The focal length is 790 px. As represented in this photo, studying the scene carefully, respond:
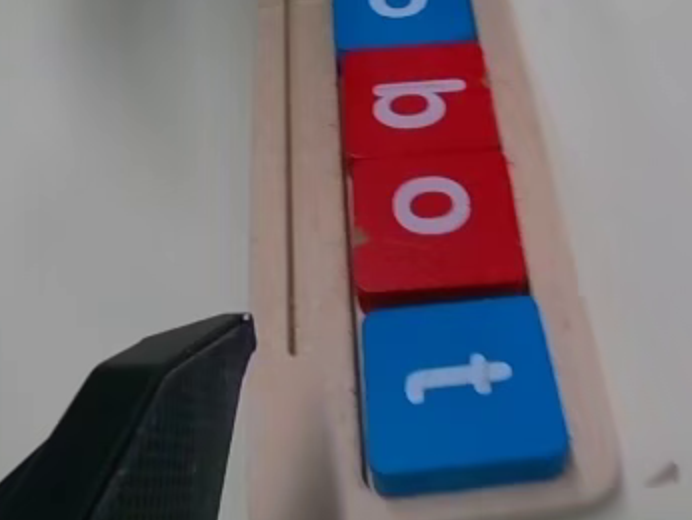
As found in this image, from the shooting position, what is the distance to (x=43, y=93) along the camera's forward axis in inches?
7.61

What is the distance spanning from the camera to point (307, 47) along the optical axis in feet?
0.61

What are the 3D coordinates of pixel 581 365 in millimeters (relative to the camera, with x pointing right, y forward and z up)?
(43, 140, -19)

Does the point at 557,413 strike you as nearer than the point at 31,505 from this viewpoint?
No

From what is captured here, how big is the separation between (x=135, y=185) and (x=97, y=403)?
10.8 cm

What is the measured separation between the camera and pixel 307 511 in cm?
13.3

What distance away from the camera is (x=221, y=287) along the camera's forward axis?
0.16 m

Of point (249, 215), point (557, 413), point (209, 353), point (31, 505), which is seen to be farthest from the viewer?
point (249, 215)

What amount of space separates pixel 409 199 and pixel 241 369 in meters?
0.07

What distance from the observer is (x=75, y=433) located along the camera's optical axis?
2.80 inches

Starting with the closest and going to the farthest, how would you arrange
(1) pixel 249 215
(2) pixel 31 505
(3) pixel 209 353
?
(2) pixel 31 505 < (3) pixel 209 353 < (1) pixel 249 215

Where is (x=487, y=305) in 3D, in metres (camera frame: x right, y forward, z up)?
(0.026, 0.141, -0.008)

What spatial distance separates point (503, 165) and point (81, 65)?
106 mm

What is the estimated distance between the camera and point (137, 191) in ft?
0.57

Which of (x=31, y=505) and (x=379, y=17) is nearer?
(x=31, y=505)

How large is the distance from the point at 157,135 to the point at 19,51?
48 mm

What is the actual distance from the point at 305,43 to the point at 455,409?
0.10m

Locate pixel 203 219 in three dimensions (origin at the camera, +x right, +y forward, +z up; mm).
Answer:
(-29, 169, 9)

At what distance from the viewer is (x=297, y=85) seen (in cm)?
18.2

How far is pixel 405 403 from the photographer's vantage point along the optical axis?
13.3 cm

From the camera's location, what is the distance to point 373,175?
159mm

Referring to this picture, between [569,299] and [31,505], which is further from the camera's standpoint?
[569,299]
